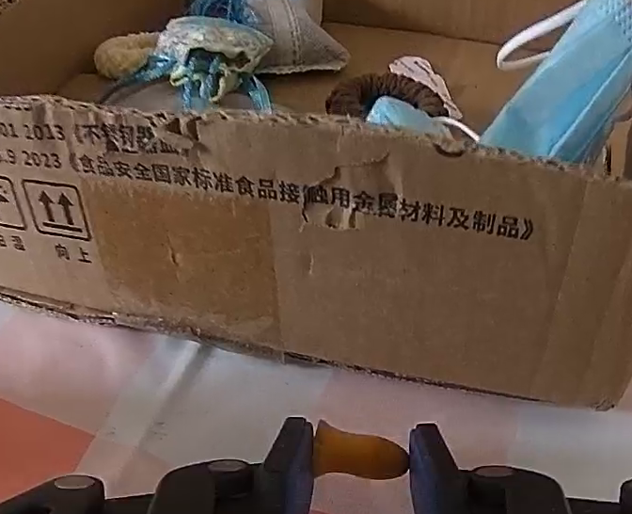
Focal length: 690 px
Operator: Please tell me the depth of point (410, 344) as seen from the camera. [millimetres] Use a full sentence.
Robot: Relative to the camera, point (410, 344) sits at a depth of 185 millimeters.
Operator: Please tell me the depth of point (95, 462) as seen from the camera. [millimetres] Use a full sentence.
Robot: Relative to the camera, point (95, 462) sits at a depth of 179 millimeters.
Operator: Please tell me the depth of point (92, 361) as seen from the camera. [millimetres] Use a full sentence.
Robot: Relative to the camera, point (92, 361) sits at a depth of 209 millimeters.
Operator: Please tell me the depth of point (62, 202) as seen from the camera. [millimetres] Use a full sentence.
Robot: Relative to the camera, point (62, 202) sits at a depth of 189 millimeters.
Operator: Please tell me the depth of point (480, 113) as seen from the camera. [millimetres] Use a full sentence.
Robot: Relative to the camera, point (480, 113) sits at a depth of 300 millimeters.
